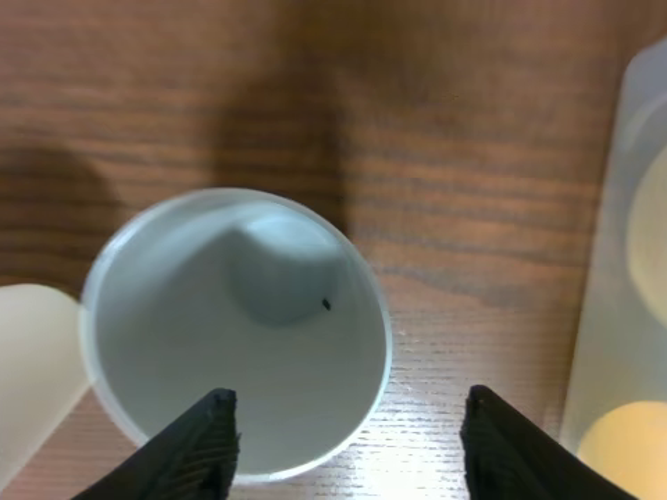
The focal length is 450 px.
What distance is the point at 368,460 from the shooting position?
20.7cm

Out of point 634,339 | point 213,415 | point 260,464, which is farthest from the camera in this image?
point 634,339

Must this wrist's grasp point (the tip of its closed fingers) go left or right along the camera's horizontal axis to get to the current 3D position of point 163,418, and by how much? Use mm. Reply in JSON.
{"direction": "left", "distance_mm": 46}

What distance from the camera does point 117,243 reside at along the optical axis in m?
0.108

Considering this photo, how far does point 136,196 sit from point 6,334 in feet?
0.232

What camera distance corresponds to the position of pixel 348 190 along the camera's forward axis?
0.187m

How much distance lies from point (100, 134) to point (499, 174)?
0.165 metres

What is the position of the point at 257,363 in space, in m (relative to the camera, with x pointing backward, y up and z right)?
(-0.166, -0.042, -0.028)

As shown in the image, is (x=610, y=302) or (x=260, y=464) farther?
(x=610, y=302)

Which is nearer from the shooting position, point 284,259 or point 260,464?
point 260,464

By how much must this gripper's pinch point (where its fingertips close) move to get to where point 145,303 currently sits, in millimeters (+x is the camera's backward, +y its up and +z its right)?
(-36, 18, -55)

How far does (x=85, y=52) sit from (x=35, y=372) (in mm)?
124

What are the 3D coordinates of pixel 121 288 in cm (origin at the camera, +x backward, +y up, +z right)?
(-11.8, -1.0, -5.5)

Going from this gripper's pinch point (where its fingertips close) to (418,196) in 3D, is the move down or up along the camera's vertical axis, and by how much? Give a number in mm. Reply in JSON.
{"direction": "up", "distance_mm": 56}

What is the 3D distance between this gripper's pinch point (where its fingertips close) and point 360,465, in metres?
0.131

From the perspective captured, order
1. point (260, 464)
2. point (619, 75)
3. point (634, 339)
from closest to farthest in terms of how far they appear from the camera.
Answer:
1. point (260, 464)
2. point (634, 339)
3. point (619, 75)

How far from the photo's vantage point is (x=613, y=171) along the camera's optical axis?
17.5 centimetres

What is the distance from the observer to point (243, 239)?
18.7 centimetres

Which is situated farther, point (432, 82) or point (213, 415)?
point (432, 82)

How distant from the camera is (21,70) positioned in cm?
18.3

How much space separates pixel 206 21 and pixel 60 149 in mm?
80

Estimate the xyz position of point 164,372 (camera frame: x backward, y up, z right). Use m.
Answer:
(-0.132, -0.036, -0.049)

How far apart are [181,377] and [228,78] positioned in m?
0.116

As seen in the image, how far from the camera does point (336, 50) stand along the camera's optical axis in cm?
17.7

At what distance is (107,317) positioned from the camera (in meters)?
0.114

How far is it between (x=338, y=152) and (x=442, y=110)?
0.045 m

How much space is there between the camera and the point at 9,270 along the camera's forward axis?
198mm
